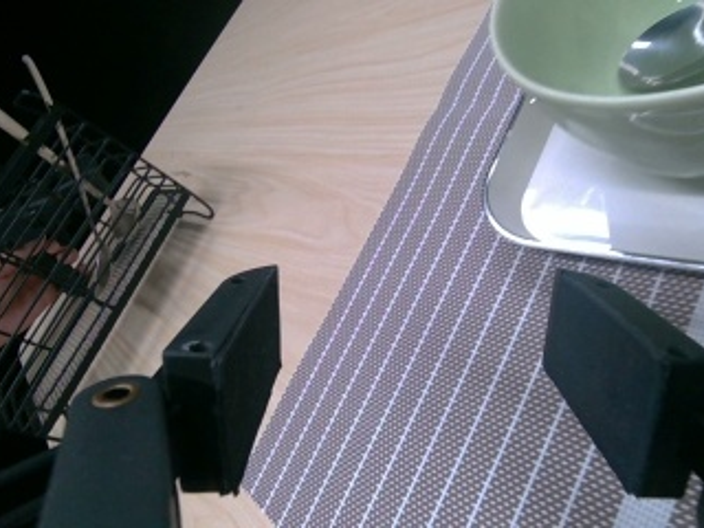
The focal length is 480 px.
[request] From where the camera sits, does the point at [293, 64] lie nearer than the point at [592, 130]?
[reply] No
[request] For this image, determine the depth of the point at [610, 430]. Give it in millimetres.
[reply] About 77 millimeters
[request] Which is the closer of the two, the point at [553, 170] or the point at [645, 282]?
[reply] The point at [645, 282]
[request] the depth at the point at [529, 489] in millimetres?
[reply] About 146 millimeters
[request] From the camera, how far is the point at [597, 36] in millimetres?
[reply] About 172 millimeters
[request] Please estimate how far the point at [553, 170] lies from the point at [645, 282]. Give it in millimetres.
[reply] About 62 millimeters
